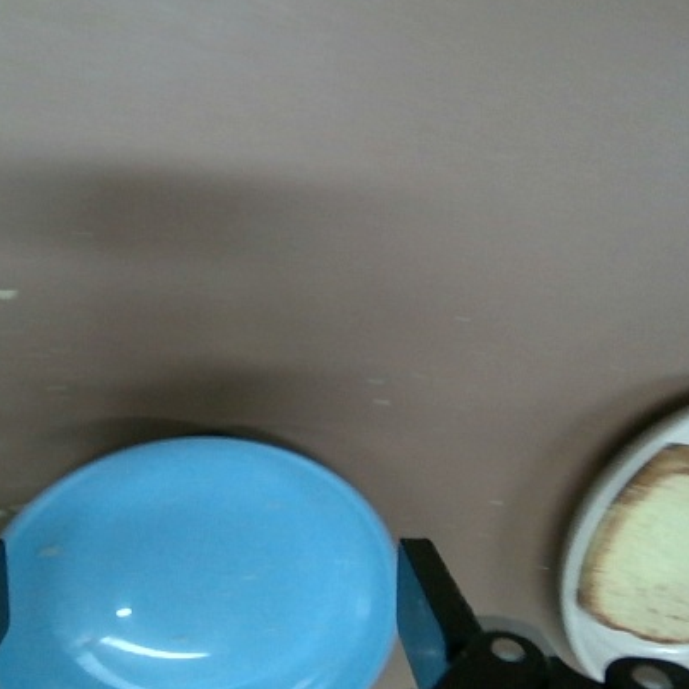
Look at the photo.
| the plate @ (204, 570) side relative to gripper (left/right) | left |
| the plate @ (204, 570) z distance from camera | 331 millimeters |
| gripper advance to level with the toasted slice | 195 millimeters |
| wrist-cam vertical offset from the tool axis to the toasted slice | down 97 millimeters |
